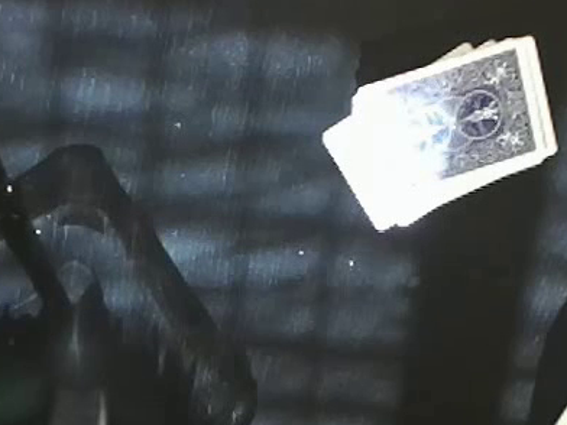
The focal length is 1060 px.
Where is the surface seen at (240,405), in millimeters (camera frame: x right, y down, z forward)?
(-25, 113, 611)

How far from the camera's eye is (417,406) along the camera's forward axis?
627mm

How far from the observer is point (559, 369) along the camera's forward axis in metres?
0.64

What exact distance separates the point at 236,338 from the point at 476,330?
0.14m

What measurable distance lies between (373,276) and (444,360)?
68 mm

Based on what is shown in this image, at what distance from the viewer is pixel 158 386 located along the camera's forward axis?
60.1 cm

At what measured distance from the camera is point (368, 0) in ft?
1.86

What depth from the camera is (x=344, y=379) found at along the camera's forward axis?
61.7cm

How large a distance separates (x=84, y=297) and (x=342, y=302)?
14.6 centimetres

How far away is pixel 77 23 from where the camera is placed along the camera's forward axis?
0.55 m

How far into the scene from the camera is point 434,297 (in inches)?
24.15

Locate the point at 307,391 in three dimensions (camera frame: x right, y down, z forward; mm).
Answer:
(14, 105, 615)

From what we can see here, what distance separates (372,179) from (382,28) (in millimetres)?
81

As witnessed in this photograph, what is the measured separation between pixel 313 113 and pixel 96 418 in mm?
447

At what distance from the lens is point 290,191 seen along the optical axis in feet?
1.92

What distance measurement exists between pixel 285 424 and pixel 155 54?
22.6 cm

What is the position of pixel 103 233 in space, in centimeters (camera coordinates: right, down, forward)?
(-9.9, 1.2, 57.6)

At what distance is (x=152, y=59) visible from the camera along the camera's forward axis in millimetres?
558
